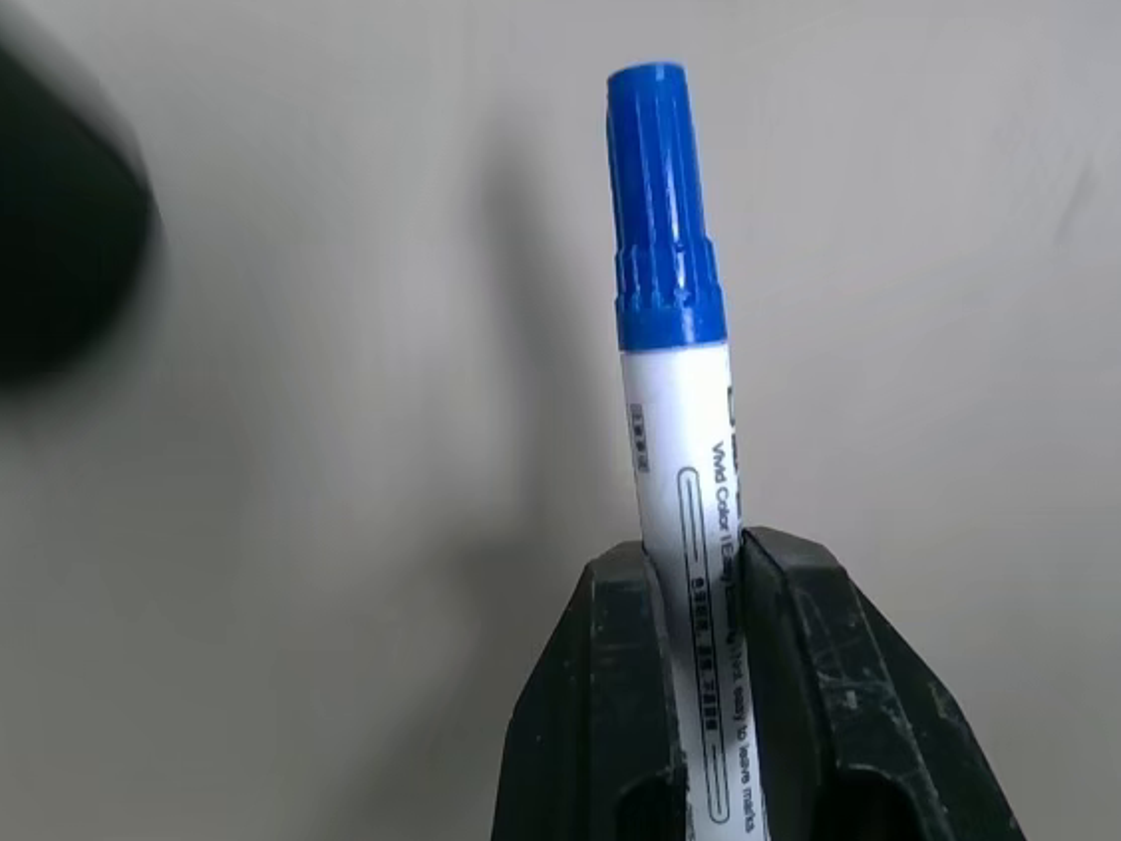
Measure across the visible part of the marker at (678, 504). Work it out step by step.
Real size ≈ 1.2 cm
Edge pixels: (641, 508), (738, 498)
Size in the image = √((738 − 641)² + (508 − 498)²) = 98 px
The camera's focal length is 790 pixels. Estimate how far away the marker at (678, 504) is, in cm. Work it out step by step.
Depth = focal length × real size / size in the image = 790 × 1.2 / 98 = 9.7 cm
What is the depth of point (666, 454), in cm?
9.2
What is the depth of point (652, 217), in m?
0.090
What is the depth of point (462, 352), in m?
0.132
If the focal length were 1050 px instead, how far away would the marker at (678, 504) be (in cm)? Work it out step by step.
Depth = focal length × real size / size in the image = 1050 × 1.2 / 98 = 12.9 cm
